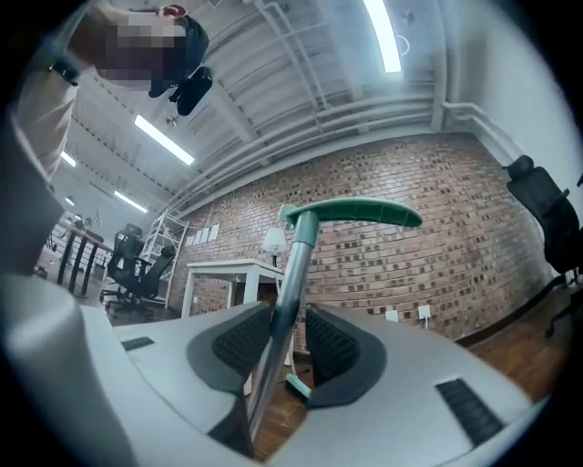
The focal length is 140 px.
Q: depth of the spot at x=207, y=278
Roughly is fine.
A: 6 feet
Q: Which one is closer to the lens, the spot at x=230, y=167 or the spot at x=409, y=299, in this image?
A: the spot at x=409, y=299
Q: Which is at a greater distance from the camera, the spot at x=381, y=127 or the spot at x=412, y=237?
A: the spot at x=381, y=127
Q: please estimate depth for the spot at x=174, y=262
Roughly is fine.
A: 8 feet
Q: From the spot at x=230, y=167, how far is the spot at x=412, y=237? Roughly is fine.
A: 9 feet
